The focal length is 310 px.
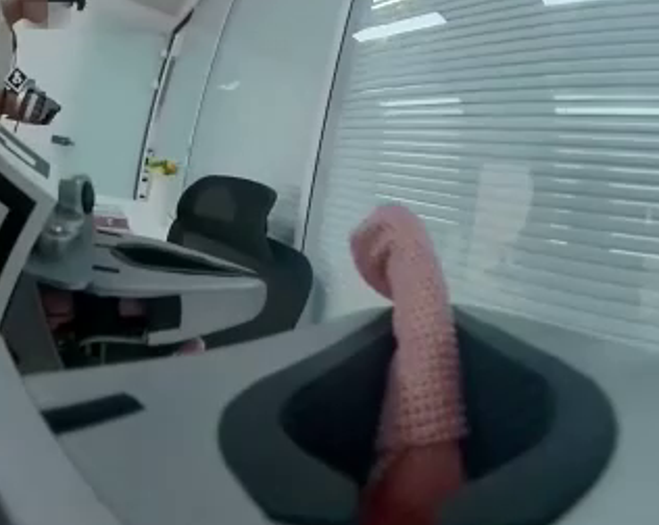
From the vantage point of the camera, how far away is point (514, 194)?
1.271ft

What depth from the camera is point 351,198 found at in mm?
647

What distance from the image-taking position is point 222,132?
1.183m

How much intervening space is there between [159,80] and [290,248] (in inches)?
124.05

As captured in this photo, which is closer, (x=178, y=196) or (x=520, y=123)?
(x=520, y=123)

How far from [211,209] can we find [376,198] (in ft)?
1.489

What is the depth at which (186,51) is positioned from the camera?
195.6 centimetres

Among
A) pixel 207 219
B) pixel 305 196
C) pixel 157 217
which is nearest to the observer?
pixel 305 196

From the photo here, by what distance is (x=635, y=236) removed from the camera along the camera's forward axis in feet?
0.880

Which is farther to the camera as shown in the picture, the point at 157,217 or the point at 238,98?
the point at 157,217

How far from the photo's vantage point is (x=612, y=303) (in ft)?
0.993

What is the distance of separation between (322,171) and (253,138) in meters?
0.385

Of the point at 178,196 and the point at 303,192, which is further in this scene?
the point at 178,196

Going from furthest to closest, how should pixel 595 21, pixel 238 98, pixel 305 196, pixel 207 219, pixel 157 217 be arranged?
pixel 157 217, pixel 238 98, pixel 207 219, pixel 305 196, pixel 595 21

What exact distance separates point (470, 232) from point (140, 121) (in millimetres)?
3471

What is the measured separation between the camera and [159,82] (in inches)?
110.86

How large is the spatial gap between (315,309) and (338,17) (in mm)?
720

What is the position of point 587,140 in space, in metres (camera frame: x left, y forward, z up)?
(-0.326, 0.292, 0.137)

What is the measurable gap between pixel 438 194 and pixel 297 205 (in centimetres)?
38.5

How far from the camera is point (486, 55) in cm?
37.7

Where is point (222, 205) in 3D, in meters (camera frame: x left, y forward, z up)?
(0.273, 0.813, 0.133)

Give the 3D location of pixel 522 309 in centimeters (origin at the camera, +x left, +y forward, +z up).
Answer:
(-26.0, 40.1, -8.1)

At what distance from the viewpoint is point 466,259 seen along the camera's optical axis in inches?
18.23
